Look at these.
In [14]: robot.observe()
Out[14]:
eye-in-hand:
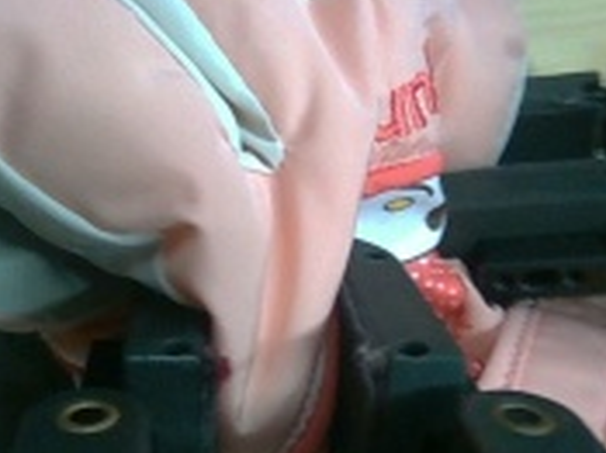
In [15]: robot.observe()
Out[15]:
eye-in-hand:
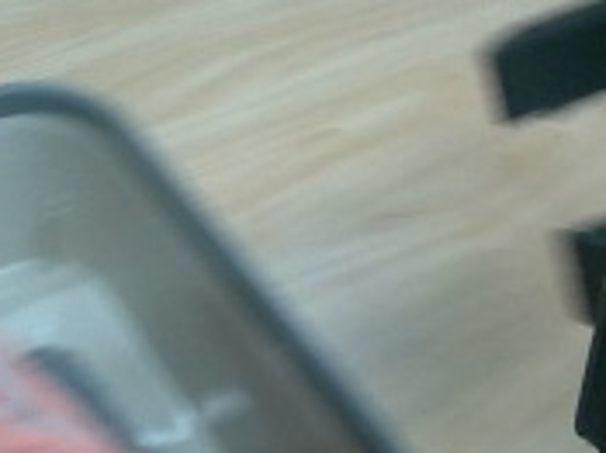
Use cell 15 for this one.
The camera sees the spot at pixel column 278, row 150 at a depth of 38.9 cm.
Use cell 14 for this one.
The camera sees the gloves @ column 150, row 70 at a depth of 7.1 cm.
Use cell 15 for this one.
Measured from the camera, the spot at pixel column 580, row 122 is 45.6 cm away.
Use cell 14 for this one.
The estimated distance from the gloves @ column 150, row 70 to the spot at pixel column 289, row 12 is 1.8 cm.
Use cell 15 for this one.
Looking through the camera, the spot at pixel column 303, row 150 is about 39.2 cm away.
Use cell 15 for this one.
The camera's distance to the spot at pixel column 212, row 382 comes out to 25.6 cm.
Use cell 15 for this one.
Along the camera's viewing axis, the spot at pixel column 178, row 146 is 37.5 cm out.
